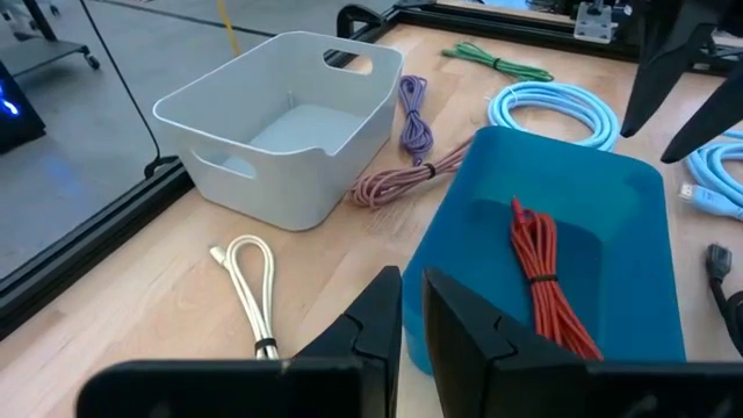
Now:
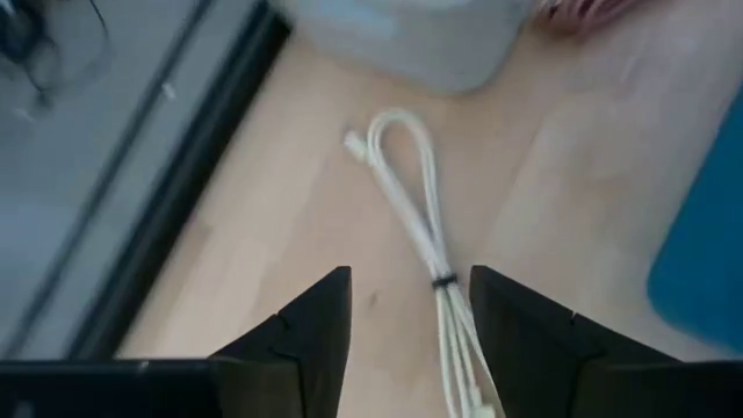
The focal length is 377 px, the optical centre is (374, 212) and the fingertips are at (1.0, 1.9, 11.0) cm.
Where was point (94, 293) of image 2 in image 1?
out of view
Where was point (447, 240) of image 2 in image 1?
[273, 319]
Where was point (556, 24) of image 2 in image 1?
[356, 200]
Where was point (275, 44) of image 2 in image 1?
[177, 191]
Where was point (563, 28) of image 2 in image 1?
[361, 202]
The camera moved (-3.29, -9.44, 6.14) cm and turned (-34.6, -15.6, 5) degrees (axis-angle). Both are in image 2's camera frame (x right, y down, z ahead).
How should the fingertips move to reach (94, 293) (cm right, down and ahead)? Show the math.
Match in image 1: out of view, so can't triangulate
Estimated depth ≈ 21.5 cm
Right of the camera ≈ -16.2 cm
Down from the camera ≈ 4.6 cm
Offset = (right, down, depth) - fingertips = (-16.2, 4.6, 21.5) - (1.0, 1.9, 11.0) = (-17.2, 2.7, 10.5) cm
Between the fingers? no
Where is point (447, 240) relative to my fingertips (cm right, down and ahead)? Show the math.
Match in image 1: (273, 319)
Lens distortion: small
Without the rotation = (273, 319) rotated by (34.6, 15.6, -5) degrees = (380, 87)
Shift in y = 87 - 240 = -153 px
Pixels from centre = 87 - 212 = -125 px
Depth = (focal length * move down - pixels from centre * move ahead) / shift = (377 * (-9.44) - (-125) * 6.14) / (-153) = (-3558.88 - (-767.5)) / (-153) = -2791.38 / (-153) = 18.2 cm
Right of the camera = (x - centre x) * depth / focal length = (447 - 374) * 18.2 / 377 = 3.5 cm
Down from the camera = (y - centre y) * depth / focal length = (240 - 212) * 18.2 / 377 = 1.4 cm
Offset = (right, down, depth) - fingertips = (3.5, 1.4, 18.2) - (1.0, 1.9, 11.0) = (2.5, -0.5, 7.2) cm
Between the fingers? no
